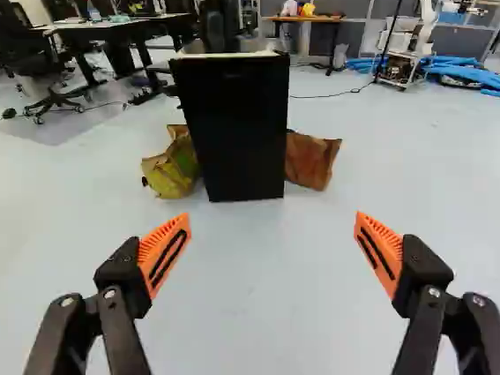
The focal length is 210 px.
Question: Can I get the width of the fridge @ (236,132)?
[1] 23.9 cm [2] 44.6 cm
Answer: 2

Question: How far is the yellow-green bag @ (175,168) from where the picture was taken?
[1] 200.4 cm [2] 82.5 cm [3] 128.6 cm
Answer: 3

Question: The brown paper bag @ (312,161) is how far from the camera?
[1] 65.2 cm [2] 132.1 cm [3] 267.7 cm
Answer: 2

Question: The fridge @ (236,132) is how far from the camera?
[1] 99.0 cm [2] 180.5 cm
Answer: 1

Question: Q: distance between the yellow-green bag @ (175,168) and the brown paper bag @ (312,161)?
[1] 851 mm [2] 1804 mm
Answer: 1

